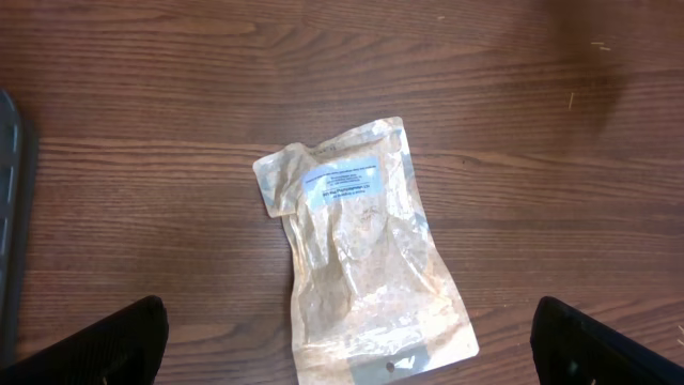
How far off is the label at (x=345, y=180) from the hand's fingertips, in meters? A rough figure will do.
0.22 meters.

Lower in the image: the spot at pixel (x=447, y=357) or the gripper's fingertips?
The spot at pixel (x=447, y=357).

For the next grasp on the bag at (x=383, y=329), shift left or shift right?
Right.

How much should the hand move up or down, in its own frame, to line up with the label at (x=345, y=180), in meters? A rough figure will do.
0.05 meters down.

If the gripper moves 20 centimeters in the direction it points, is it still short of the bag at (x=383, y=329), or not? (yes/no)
No.

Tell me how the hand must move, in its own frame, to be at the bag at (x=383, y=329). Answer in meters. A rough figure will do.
0.03 meters right, 0.16 meters down, 0.15 meters forward.

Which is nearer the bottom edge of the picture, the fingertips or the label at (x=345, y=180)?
The fingertips.

